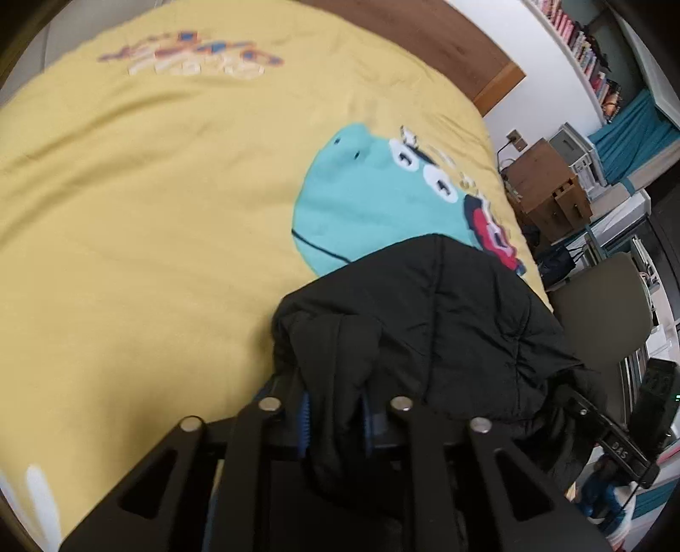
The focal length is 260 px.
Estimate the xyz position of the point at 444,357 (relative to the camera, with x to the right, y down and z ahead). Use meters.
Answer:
(0.074, 0.050, 0.165)

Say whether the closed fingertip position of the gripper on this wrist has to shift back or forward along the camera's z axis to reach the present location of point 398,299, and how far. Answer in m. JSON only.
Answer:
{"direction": "forward", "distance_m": 0.026}

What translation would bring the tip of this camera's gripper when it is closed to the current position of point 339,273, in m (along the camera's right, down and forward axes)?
(0.002, -0.041, 0.019)

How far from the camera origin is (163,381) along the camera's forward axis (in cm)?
10.3

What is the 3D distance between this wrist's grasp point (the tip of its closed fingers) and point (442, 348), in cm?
8.1

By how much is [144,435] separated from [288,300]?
0.348 feet

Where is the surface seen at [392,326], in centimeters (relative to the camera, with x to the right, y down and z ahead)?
(3.2, 2.4, 14.9)

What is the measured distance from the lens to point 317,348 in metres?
0.104

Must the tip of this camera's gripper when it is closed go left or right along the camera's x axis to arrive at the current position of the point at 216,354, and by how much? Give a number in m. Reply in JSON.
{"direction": "left", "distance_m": 0.062}

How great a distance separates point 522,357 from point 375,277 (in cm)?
16.0

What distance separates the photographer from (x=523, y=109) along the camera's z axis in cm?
90.1

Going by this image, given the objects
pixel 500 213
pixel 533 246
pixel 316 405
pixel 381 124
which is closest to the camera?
pixel 316 405

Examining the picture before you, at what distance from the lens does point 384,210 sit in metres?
0.245

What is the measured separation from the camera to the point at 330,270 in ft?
0.592

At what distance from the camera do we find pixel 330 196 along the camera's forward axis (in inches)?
8.37

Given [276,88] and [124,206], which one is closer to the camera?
[124,206]

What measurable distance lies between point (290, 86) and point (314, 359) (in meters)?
0.373

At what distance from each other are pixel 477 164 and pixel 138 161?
73.7 centimetres

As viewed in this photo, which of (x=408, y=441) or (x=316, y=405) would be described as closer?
(x=408, y=441)

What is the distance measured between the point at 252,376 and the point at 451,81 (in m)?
1.326

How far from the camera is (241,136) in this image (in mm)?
193

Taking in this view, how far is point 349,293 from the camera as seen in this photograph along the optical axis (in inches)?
5.62

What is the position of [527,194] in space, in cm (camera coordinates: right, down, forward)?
(109.8, -52.6, 114.7)

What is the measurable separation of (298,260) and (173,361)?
100mm

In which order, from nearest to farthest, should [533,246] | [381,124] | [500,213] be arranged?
[381,124] < [500,213] < [533,246]

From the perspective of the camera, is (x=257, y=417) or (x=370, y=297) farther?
(x=370, y=297)

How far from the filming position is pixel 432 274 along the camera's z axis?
0.173 metres
